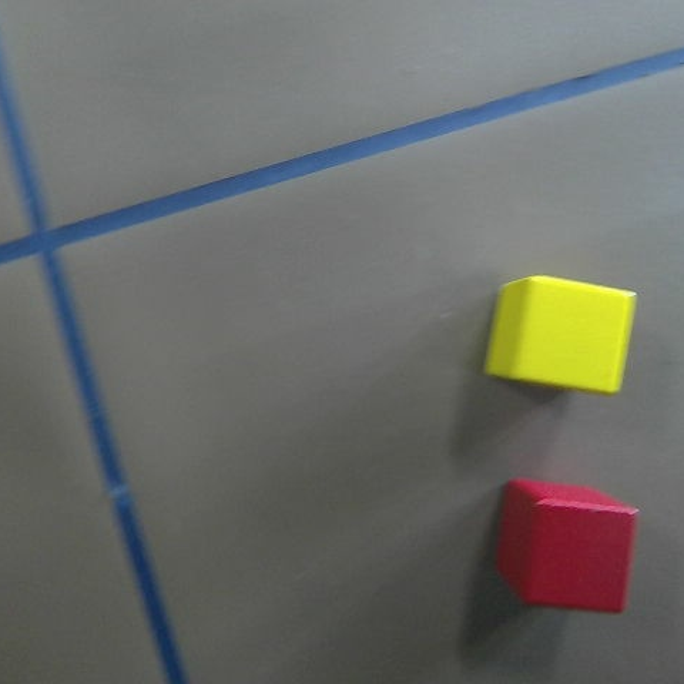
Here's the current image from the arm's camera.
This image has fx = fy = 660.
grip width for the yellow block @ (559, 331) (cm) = 6.7
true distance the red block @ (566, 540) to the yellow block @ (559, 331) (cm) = 9.6
